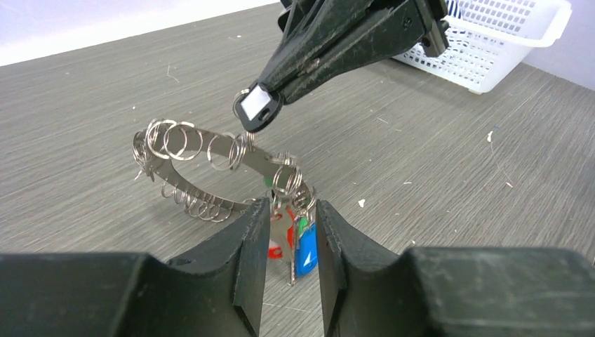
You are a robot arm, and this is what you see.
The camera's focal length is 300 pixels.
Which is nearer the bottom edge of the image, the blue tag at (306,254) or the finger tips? The blue tag at (306,254).
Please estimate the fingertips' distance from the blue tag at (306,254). 102 millimetres.
